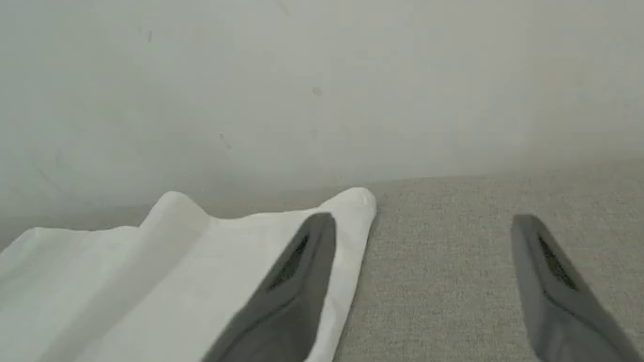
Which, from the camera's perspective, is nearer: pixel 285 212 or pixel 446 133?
pixel 285 212

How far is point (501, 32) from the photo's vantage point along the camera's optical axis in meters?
0.408

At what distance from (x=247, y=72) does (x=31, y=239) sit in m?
0.242

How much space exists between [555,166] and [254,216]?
1.073 ft

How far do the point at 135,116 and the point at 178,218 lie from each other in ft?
0.819

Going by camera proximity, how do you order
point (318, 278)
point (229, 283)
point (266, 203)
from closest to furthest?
point (318, 278) → point (229, 283) → point (266, 203)

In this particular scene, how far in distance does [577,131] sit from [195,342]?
1.324ft

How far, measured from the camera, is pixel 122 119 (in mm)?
587

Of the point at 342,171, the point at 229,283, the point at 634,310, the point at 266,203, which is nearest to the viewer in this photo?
the point at 634,310

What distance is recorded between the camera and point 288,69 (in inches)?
19.38

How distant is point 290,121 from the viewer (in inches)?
20.91

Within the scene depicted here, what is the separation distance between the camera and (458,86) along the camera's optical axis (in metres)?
0.453

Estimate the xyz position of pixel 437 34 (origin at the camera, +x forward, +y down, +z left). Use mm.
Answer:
(427, -141, -108)

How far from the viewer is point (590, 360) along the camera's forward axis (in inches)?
2.55

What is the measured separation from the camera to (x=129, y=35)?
0.513 meters

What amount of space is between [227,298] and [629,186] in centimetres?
28.8

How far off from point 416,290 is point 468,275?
0.107 ft

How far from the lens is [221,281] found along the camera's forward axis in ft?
1.069

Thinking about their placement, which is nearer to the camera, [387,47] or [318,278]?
[318,278]

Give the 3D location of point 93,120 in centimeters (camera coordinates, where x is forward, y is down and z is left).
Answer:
(59.8, -7.1, 26.1)

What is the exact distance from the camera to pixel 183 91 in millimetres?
542

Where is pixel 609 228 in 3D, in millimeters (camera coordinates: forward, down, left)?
(267, 32, -183)

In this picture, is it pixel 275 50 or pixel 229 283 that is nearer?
pixel 229 283
